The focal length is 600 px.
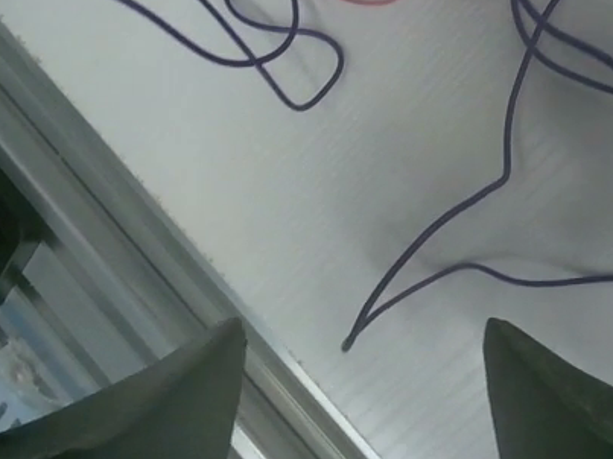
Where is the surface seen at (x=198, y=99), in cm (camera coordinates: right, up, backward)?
(-3.6, 4.5, -21.2)

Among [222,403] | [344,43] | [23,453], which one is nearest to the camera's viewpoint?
[23,453]

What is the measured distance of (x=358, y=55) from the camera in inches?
7.24

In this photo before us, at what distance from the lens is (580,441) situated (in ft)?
0.257

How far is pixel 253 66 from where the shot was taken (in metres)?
0.200

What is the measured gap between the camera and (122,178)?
0.233 meters

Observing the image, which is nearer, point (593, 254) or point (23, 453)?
point (23, 453)

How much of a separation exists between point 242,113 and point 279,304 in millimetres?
67

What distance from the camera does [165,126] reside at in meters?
0.221

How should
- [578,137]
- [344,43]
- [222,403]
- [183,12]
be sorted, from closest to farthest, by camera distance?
[222,403], [578,137], [344,43], [183,12]

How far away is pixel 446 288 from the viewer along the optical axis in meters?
0.183

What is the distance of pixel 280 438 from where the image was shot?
0.221 metres

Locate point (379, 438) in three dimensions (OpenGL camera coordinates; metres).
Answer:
(0.026, -0.073, -0.202)

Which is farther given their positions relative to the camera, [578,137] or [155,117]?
[155,117]

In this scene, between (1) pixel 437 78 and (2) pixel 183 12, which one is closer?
(1) pixel 437 78

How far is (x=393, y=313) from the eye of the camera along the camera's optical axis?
193 millimetres

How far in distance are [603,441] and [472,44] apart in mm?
126

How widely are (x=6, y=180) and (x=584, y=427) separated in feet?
0.813

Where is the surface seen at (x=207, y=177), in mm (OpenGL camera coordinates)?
(-34, 19, -216)

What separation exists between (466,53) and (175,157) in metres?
0.108

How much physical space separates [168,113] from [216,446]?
0.131m

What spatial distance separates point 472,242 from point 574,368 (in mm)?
77

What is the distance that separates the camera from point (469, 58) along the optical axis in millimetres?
169
